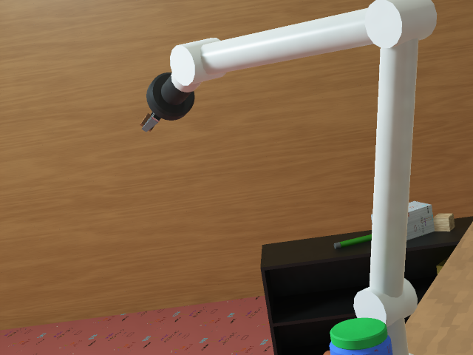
In camera coordinates, the jar near column 360, row 338 has a depth of 1.21 m.
In terms of distance to the camera, between point column 471, row 175 and point column 355, row 36 the larger belongs to point column 471, row 175.
The distance between the lens and point column 397, row 337 is 1.35 m.
The image puts point column 235, row 12 at a depth of 4.12 m.
The distance between the lens and point column 166, row 69 is 4.19 m.
In this photo, of point column 380, row 313 and point column 70, row 154, the one closer to the camera is point column 380, row 313.
Straight-line distance, the jar near column 360, row 338 to point column 166, row 69: 3.09 m.
